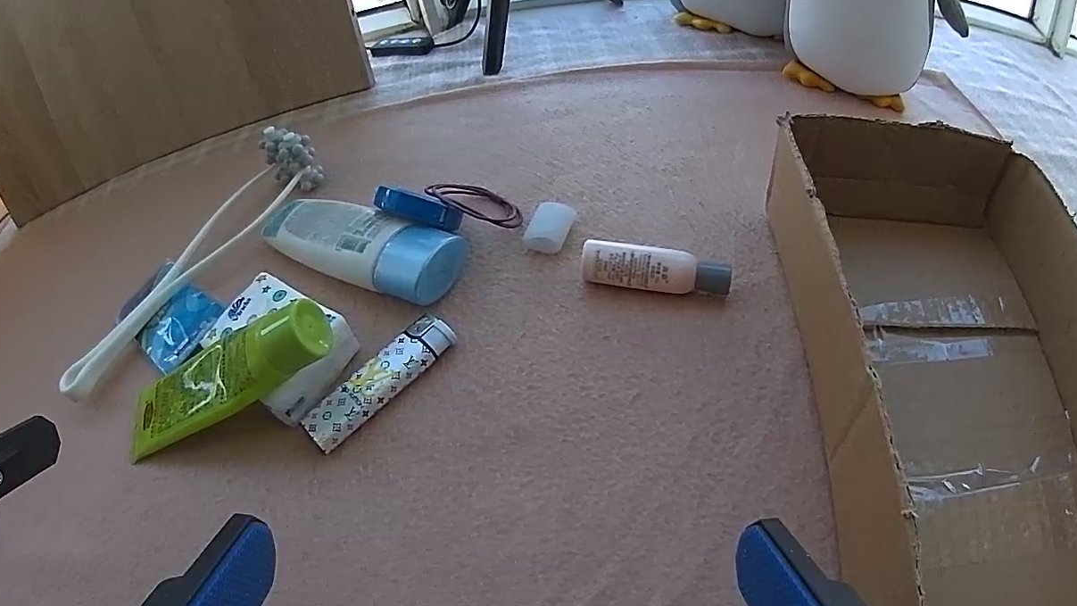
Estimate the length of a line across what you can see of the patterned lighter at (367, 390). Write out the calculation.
Actual size: about 8.2 cm
Opposite edges: (311, 439), (446, 323)
Size in the image = sqrt((446 - 311)^2 + (439 - 323)^2) = 178 px
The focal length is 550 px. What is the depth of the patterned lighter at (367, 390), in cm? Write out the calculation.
Depth = focal length * actual size / size in the image = 550 * 8.2 / 178 = 25.3 cm
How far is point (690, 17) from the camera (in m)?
0.431
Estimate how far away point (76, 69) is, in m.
0.390
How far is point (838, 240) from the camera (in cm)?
25.1
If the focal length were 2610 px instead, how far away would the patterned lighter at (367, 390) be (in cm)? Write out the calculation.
Depth = focal length * actual size / size in the image = 2610 * 8.2 / 178 = 120.2 cm
